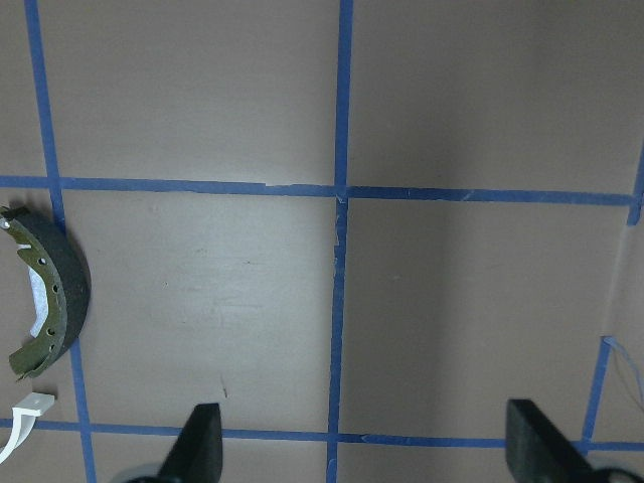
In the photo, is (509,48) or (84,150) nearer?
(509,48)

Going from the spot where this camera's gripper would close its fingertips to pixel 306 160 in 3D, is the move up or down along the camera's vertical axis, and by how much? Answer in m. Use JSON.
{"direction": "up", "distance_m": 0.125}

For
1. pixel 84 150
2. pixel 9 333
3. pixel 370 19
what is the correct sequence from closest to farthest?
pixel 370 19 < pixel 84 150 < pixel 9 333

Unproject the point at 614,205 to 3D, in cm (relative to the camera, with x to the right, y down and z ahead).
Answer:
(23.9, -3.1, 38.4)

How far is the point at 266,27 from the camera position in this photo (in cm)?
35.4

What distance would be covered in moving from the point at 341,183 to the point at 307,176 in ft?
0.09

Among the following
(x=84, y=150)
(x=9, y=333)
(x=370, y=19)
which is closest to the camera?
(x=370, y=19)

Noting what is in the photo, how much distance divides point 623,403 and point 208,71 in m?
0.47

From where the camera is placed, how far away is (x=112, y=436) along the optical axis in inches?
18.04

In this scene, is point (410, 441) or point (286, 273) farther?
point (410, 441)

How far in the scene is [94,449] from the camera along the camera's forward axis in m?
0.46

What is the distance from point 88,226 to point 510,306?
37.3 cm

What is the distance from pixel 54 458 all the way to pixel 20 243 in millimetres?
231

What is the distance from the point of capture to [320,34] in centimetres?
35.5

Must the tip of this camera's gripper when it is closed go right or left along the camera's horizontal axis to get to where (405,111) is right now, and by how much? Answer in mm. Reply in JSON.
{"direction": "right", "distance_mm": 51}

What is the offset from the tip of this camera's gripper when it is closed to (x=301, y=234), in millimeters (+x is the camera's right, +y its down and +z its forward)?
(-32, -65, 237)

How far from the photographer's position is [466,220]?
1.282 feet

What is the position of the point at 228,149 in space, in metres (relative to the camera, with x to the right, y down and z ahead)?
(-0.078, -0.076, 0.380)

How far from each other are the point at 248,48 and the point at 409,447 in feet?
1.27

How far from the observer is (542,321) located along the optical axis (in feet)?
1.36

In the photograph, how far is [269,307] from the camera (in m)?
0.42

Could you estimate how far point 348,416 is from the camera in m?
0.45

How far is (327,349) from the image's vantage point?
42.7cm

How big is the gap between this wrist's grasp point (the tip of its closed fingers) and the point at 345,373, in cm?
28.0

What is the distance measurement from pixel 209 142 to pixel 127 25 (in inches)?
4.13

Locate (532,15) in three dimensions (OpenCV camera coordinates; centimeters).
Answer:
(15.5, -17.0, 34.7)
